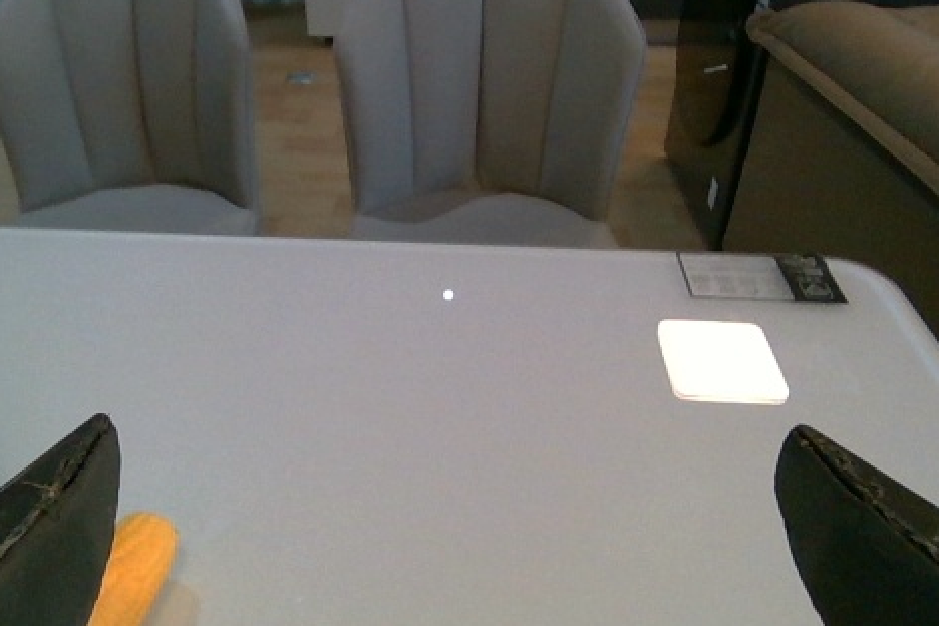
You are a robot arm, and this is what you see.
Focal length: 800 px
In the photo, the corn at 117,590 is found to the left of the gripper.
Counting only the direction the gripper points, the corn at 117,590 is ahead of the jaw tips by 20.5 centimetres.
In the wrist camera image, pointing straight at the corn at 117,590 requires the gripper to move down.
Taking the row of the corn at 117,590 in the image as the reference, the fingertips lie above it.
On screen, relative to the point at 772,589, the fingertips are higher.
